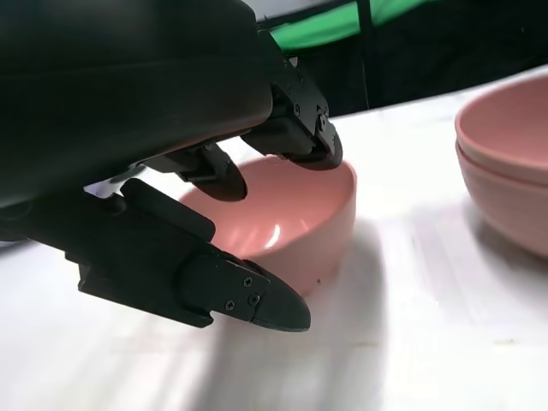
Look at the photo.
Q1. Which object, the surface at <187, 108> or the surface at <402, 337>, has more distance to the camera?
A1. The surface at <402, 337>.

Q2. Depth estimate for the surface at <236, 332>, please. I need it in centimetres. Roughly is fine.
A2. Roughly 19 cm.

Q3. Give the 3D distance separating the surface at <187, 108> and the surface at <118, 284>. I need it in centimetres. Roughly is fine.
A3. Roughly 5 cm.

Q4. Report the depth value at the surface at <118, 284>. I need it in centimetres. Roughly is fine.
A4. Roughly 8 cm.

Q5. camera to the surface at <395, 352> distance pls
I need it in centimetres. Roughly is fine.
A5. Roughly 16 cm.

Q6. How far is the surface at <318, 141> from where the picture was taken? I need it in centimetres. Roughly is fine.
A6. Roughly 13 cm.

